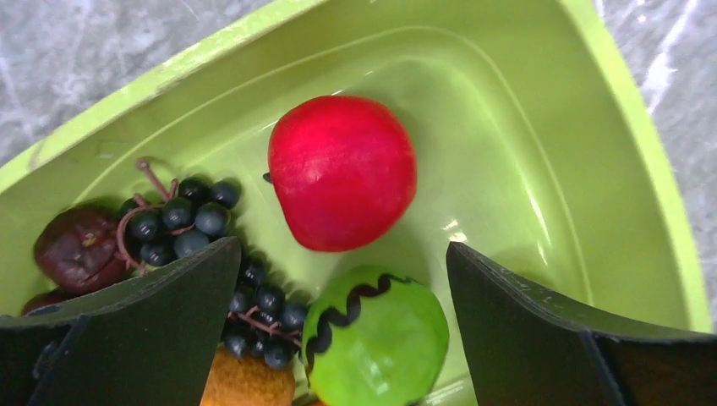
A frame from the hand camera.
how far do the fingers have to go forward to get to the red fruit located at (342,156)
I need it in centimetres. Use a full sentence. The gripper's remaining advance to be level with the red fruit located at (342,156) is 3.3 cm.
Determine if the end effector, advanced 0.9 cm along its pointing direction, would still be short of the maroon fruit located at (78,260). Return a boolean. True
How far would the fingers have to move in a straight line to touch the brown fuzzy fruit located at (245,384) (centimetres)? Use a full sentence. The gap between the jaw tips and the brown fuzzy fruit located at (245,384) is about 13.4 cm.
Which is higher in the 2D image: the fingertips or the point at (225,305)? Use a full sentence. The fingertips are higher in the 2D image.
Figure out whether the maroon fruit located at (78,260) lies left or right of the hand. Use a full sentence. To line up with the maroon fruit located at (78,260), the gripper must shift left.
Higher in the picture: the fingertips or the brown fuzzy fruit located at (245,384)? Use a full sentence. The fingertips are higher in the picture.
